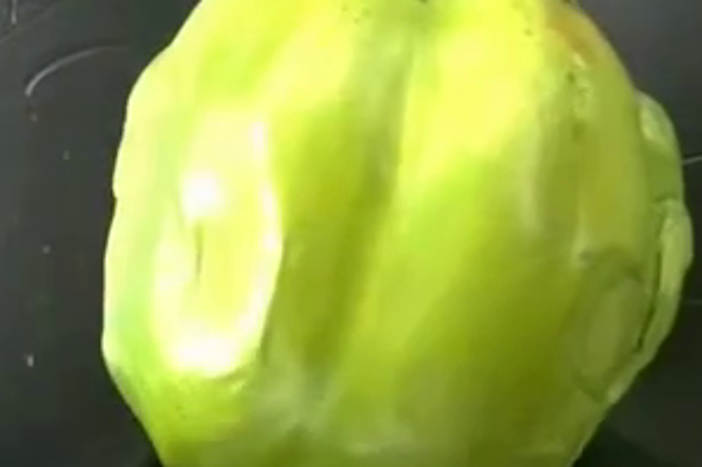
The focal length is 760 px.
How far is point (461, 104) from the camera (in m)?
0.066
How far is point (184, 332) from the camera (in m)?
0.076
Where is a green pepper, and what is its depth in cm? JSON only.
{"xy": [388, 256], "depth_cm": 6.9}
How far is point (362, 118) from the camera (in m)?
0.067
